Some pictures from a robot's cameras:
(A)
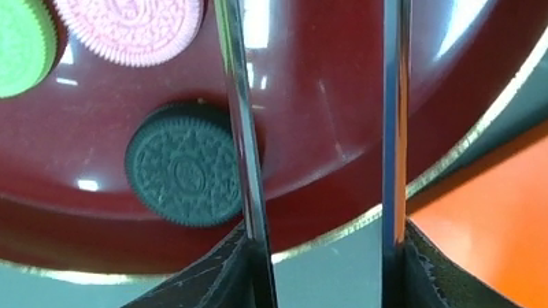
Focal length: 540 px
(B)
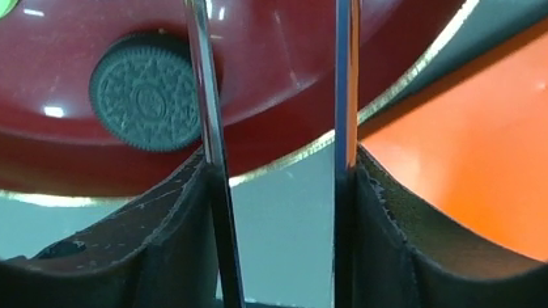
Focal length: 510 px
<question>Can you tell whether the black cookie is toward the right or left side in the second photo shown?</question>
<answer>Left.</answer>
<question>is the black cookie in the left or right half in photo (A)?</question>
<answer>Left.</answer>
